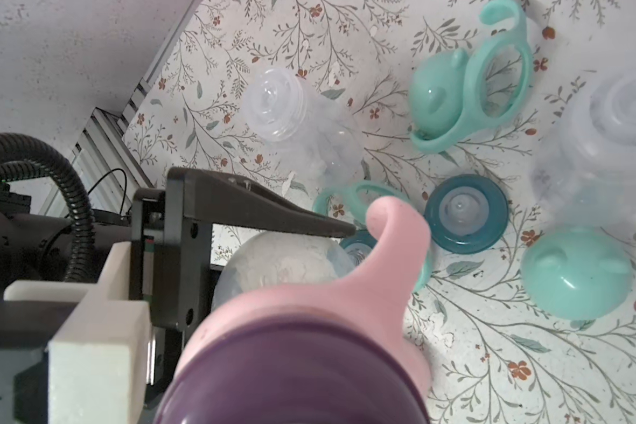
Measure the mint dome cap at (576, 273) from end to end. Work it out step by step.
Actual size ≈ 6.3 cm
Endpoints: (576, 228), (576, 321)
Apparent size = 321 - 228 = 93 px
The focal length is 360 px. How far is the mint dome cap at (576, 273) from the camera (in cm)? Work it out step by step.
Distance = focal length * actual size / apparent size = 360 * 6.3 / 93 = 24.4 cm
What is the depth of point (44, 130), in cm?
62.1
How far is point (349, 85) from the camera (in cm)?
40.7
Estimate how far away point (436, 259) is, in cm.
34.4
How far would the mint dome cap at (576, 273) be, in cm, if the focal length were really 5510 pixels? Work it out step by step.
Distance = focal length * actual size / apparent size = 5510 * 6.3 / 93 = 373.3 cm
